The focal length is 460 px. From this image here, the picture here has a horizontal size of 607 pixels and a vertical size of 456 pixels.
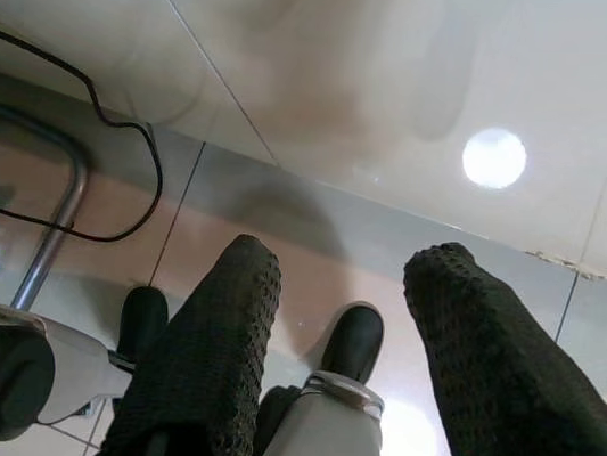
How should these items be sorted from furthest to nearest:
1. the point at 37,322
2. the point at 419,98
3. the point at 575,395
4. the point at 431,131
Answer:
the point at 37,322 → the point at 431,131 → the point at 419,98 → the point at 575,395

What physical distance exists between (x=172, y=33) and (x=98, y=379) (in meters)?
0.360

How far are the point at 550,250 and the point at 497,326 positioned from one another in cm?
56.4

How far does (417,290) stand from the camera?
9.8cm

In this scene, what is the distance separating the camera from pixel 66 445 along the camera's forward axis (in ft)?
2.226

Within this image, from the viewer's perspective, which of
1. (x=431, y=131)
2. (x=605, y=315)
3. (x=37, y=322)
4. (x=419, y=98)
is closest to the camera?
(x=419, y=98)

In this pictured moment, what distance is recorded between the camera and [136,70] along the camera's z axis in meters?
0.449

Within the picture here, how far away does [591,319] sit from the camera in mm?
619

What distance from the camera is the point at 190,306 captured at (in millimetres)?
72

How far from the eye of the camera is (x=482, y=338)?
6.8cm

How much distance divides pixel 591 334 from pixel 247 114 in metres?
0.548

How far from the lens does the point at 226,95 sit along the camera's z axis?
43.1 centimetres

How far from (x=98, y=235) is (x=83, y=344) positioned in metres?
0.299

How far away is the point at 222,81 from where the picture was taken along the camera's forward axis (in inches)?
15.81

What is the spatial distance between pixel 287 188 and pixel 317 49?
0.429m

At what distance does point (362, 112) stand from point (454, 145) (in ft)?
0.247

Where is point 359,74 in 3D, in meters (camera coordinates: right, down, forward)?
(0.035, -0.096, 0.285)

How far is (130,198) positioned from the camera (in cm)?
72.3

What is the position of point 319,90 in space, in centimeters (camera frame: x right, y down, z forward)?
(1.2, -10.3, 33.9)

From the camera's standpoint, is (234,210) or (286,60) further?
(234,210)

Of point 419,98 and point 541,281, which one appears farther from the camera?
point 541,281

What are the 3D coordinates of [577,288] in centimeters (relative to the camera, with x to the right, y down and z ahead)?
(38.5, 8.5, 62.6)

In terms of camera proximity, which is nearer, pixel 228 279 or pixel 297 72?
pixel 228 279
